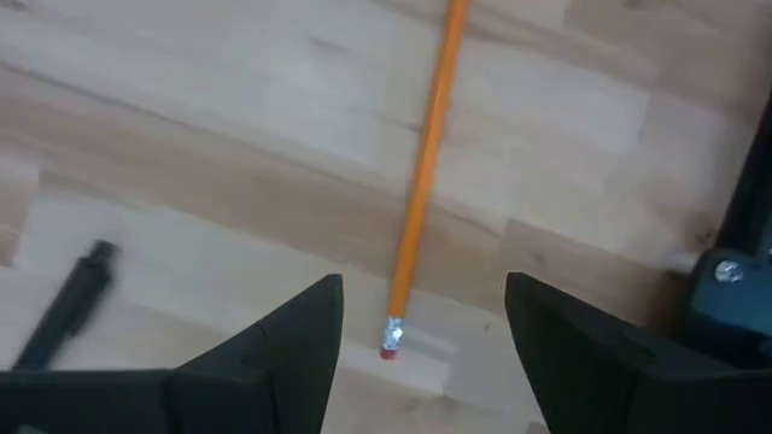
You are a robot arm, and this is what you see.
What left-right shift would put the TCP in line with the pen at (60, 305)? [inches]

left 5.6

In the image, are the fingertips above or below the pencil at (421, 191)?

below

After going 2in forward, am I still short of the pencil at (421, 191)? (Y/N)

Y

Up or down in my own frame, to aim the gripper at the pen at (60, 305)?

down

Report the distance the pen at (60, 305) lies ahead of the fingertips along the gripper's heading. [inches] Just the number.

1.5

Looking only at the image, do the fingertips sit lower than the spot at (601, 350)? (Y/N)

N

